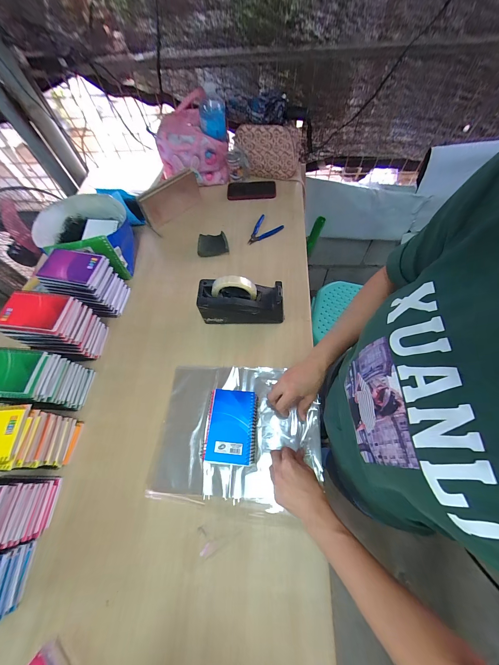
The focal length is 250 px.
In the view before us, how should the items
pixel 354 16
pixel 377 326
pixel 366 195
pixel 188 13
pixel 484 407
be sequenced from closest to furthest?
pixel 484 407
pixel 377 326
pixel 188 13
pixel 354 16
pixel 366 195

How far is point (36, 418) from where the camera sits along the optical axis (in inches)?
18.58

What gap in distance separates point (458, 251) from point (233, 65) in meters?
0.954

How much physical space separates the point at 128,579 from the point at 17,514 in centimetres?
23.2

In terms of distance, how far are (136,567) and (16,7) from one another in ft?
4.477

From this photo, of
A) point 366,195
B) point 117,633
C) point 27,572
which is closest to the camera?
point 117,633

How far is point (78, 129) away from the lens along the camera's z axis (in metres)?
0.979

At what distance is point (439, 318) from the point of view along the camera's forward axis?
216 mm

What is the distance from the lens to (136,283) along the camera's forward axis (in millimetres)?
758

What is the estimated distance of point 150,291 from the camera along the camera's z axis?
74.9cm

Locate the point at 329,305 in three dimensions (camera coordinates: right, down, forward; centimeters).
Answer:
(32.2, -11.1, 100.9)

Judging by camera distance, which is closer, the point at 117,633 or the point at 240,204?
the point at 117,633

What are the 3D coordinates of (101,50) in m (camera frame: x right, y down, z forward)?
(-0.443, -0.844, 0.745)

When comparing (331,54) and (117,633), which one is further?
(331,54)

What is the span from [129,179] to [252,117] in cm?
64.1

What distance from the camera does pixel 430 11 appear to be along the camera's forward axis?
76.1 cm

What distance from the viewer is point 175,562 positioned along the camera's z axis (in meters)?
0.456

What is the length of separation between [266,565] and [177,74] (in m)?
1.315

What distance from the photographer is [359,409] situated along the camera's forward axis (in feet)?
0.931

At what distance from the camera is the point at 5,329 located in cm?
52.0

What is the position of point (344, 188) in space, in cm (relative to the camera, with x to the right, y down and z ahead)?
(42.7, -64.9, 111.7)

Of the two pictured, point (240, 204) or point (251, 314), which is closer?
point (251, 314)

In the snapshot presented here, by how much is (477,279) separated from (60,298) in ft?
2.272
